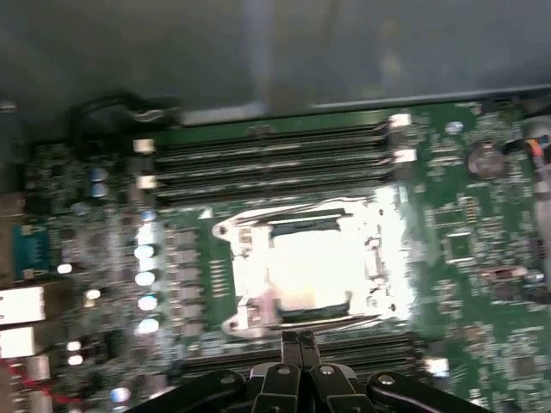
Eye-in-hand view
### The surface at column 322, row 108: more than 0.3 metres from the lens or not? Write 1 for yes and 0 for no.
0

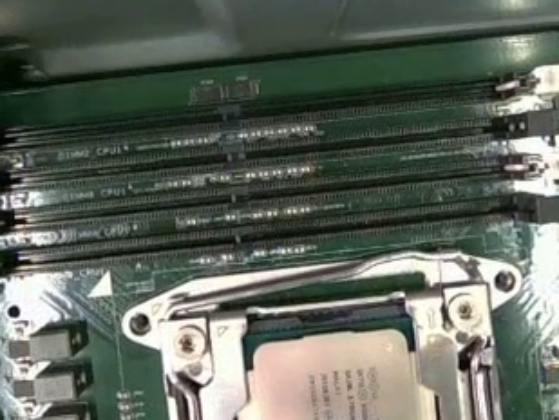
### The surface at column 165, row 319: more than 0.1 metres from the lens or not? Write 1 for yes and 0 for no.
1

